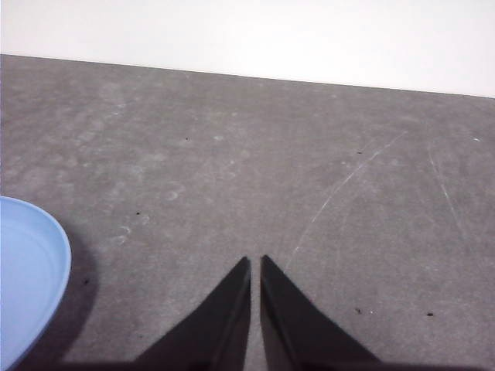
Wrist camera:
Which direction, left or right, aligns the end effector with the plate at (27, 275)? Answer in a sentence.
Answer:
The side of the gripper that the plate at (27, 275) is on is the left.
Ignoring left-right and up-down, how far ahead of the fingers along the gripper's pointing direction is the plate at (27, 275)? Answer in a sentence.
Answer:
Measured along the approach axis, the fingertips are short of the plate at (27, 275) by 4.1 inches.
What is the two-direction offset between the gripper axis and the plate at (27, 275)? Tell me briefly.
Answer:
Move 6.3 inches to the left and 3.1 inches down.
